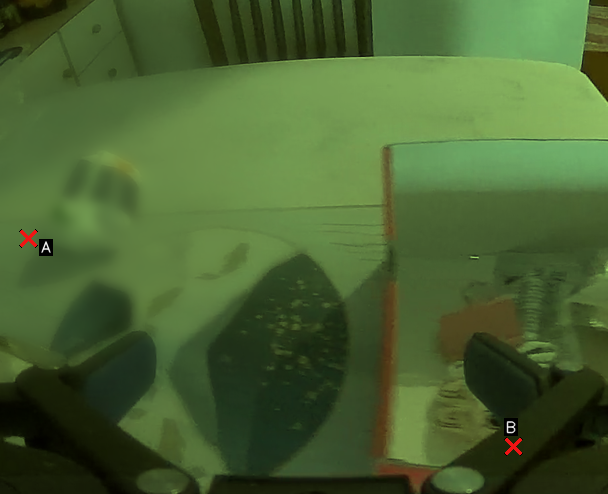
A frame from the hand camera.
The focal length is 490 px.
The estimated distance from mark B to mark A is 53.2 centimeters.
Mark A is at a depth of 48.2 centimeters.
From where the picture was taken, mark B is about 6.3 centimeters away.
